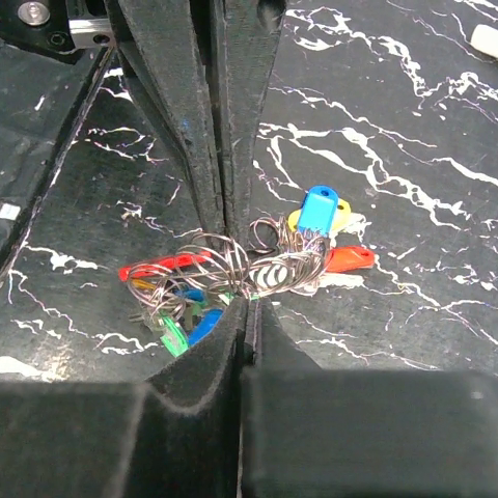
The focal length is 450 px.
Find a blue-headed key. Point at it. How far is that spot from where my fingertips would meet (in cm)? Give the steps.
Where the fingertips would meet: at (248, 307), depth: about 14.9 cm
Blue-headed key: at (322, 197), depth: about 30.3 cm
Forward = object depth - fingertip depth = 30.3 - 14.9 = 15.4 cm
Right of the fingertips: about 4.1 cm
Down from the fingertips: about -5.5 cm
Total distance = sqrt(forward^2 + right^2 + down^2) = sqrt(15.4^2 + 4.1^2 + (-5.5)^2) = 16.9 cm
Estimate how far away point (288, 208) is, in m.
0.310
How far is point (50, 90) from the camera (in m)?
0.299
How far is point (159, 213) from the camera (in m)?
0.287
